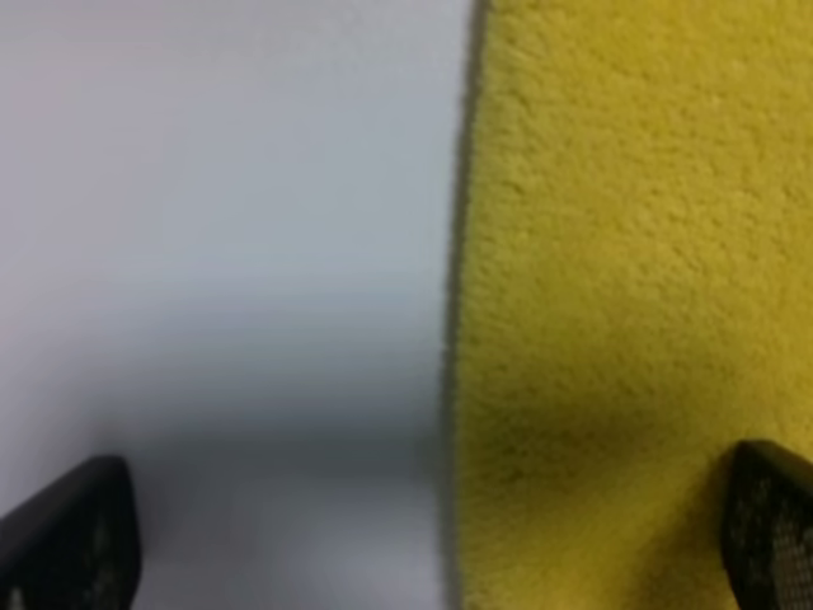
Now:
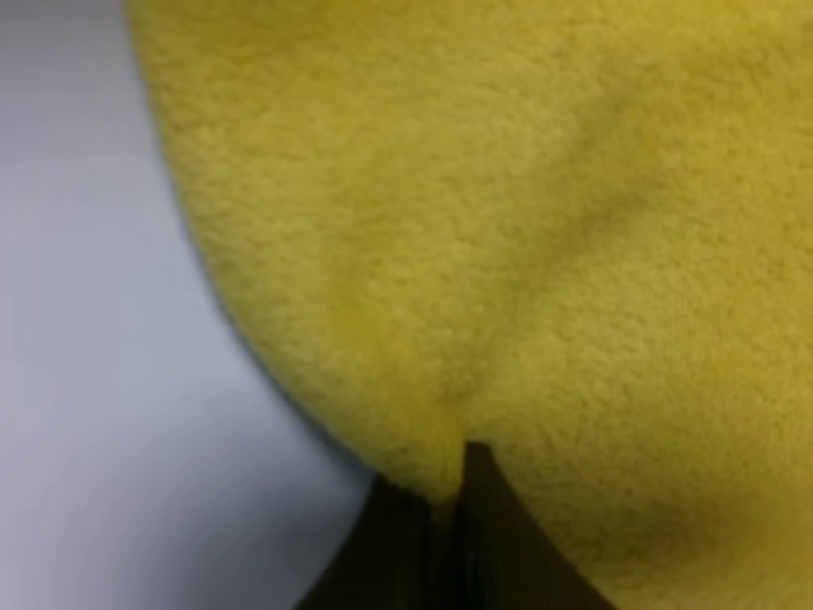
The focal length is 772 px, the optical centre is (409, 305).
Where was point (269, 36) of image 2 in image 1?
out of view
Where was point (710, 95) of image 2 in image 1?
out of view
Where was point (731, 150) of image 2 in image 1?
out of view
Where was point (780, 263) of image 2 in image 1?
out of view
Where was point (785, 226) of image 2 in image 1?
out of view
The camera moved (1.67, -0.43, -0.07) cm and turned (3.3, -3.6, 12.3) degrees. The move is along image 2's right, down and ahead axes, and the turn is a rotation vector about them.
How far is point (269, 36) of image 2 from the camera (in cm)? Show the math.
In image 1: out of view, so can't triangulate
Estimated depth: about 9.9 cm
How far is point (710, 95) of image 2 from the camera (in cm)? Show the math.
In image 1: out of view, so can't triangulate
Estimated depth: about 10.6 cm
